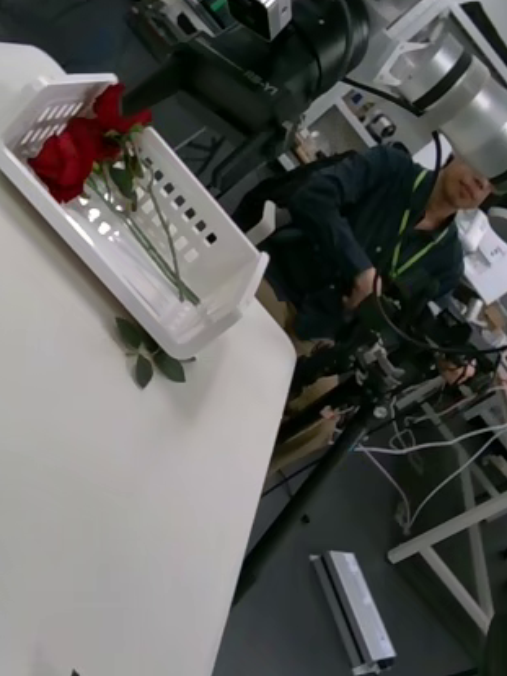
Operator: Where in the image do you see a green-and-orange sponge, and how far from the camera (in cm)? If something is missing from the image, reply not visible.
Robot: not visible
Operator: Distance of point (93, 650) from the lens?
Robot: About 47.3 cm
